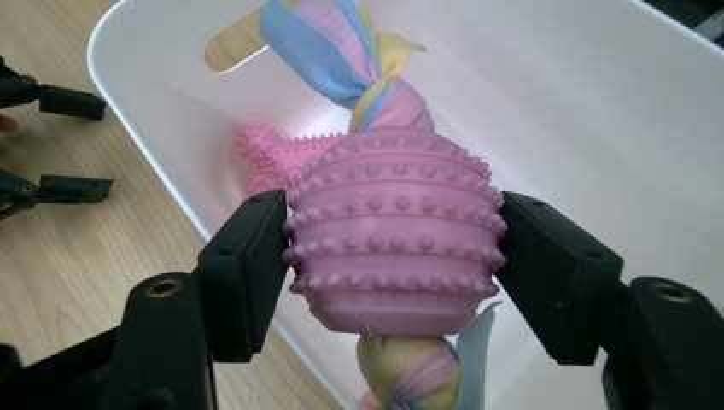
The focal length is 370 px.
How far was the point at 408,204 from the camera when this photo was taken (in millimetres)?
74

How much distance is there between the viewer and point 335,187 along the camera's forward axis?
8.1 centimetres

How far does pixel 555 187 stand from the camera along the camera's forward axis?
239mm

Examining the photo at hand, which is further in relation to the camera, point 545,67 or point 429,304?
point 545,67

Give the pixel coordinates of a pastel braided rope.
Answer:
(359, 58)

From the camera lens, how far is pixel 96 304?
9.87 inches

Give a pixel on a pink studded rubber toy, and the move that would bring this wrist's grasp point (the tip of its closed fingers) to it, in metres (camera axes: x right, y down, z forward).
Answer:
(393, 231), offset (-0.002, -0.001, -0.039)

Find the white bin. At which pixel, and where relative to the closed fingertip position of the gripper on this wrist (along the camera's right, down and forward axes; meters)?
[589, 94], offset (0.107, -0.062, 0.075)

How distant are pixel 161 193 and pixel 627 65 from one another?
300 mm

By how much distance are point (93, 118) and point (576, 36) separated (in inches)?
13.55

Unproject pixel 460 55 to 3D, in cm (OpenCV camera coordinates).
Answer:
(6.3, -9.5, 23.5)

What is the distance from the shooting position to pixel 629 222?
20.9 cm

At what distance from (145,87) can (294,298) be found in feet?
0.493

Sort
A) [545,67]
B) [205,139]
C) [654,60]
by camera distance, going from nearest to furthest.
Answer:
[654,60], [545,67], [205,139]

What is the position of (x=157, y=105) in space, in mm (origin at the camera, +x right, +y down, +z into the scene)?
(-100, -49, 182)

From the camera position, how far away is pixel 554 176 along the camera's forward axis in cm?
23.6

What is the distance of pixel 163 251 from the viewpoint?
0.264 m

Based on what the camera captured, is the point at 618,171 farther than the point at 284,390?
No

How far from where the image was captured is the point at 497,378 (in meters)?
0.225

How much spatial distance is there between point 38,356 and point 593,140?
36.3cm
